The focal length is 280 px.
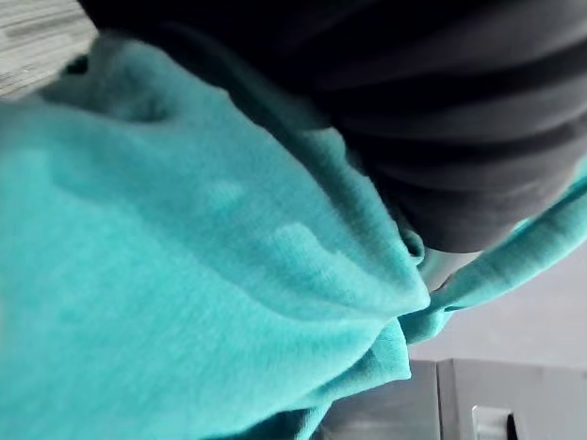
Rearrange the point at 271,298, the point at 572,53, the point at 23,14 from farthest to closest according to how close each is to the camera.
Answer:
the point at 23,14 > the point at 271,298 > the point at 572,53

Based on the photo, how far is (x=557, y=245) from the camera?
9.9 centimetres

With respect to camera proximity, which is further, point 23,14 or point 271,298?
point 23,14

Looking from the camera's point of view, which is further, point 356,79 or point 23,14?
point 23,14

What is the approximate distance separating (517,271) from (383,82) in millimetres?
98

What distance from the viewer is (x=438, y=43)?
0.039 meters

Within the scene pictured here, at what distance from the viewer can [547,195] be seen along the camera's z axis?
0.059 meters

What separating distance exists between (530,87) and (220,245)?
5.5cm

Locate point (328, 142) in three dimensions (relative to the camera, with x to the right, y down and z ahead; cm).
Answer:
(0.7, -1.5, 5.6)

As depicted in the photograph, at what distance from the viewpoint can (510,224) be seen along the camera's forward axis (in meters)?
0.065

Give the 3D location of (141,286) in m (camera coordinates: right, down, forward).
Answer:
(-0.026, 0.012, 0.050)

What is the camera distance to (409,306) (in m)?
0.069

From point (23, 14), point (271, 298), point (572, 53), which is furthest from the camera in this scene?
point (23, 14)

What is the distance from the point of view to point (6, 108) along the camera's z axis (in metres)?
0.042

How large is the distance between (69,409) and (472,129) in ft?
0.252

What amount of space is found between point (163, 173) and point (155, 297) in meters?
0.022

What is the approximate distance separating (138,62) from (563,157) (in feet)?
0.252

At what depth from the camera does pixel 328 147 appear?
2.23 inches

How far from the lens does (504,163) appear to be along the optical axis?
0.050 meters

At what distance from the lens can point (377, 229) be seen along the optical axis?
6.1 centimetres

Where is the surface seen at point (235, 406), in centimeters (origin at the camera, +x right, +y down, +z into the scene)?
(-1.2, 4.0, 6.0)

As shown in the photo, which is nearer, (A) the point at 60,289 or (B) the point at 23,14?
(A) the point at 60,289
